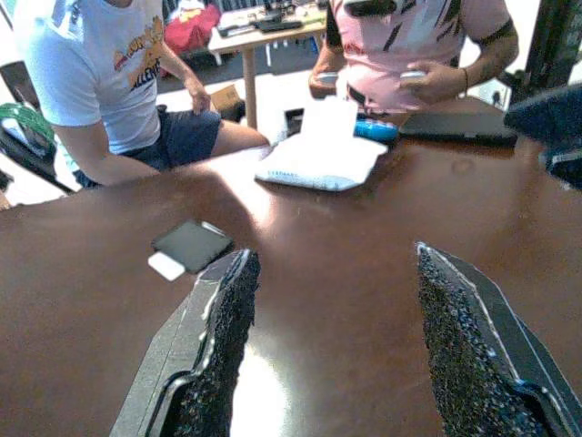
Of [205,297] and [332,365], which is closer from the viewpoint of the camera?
[205,297]

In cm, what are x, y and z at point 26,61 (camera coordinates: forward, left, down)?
(63.9, 46.8, -26.9)

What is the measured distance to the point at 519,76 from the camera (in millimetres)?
879

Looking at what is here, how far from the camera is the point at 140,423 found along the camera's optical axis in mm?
59

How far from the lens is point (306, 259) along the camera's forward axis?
0.378m

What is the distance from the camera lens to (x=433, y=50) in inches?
33.66

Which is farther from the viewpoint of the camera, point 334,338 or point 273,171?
point 273,171

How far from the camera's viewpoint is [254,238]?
418 mm

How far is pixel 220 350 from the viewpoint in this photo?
2.91 inches

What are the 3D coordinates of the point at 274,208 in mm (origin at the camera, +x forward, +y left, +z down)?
(460, 25, -9)

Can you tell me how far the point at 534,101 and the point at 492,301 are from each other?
19.9 centimetres

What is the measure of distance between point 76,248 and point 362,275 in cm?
34.9

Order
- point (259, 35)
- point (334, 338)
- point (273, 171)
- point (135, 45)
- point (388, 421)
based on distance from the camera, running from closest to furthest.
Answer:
point (388, 421)
point (334, 338)
point (273, 171)
point (135, 45)
point (259, 35)

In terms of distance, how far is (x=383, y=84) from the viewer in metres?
0.883

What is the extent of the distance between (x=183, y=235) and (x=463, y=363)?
0.398 meters

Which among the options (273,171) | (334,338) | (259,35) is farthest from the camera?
(259,35)

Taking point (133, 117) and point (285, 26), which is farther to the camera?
point (285, 26)

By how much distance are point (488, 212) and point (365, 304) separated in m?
0.177

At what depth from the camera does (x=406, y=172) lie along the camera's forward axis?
1.558ft

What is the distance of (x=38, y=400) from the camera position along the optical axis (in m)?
0.289

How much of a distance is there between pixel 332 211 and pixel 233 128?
722 mm

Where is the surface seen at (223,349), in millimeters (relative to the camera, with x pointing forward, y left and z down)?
(75, 15, 28)

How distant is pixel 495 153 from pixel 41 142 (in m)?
1.042
